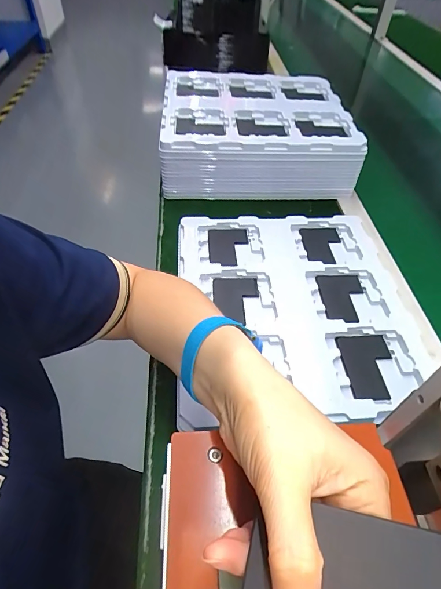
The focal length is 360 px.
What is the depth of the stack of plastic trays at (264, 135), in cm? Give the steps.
Edge pixels: (159, 135), (367, 141)
True span ≈ 37.9 cm
Span in pixels = sqrt((367 - 159)^2 + (141 - 135)^2) = 208 px
Distance = focal length * true span / span in pixels = 360 * 37.9 / 208 = 65.6 cm
